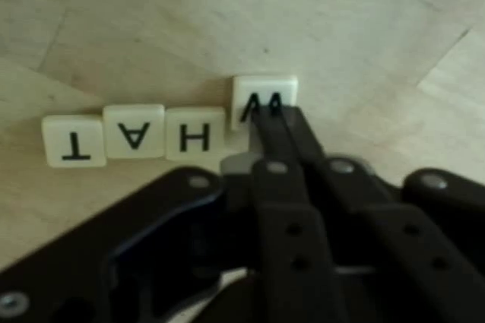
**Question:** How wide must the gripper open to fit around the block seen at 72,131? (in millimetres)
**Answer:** Approximately 18 millimetres

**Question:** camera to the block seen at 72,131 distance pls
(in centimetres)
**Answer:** Approximately 17.1 centimetres

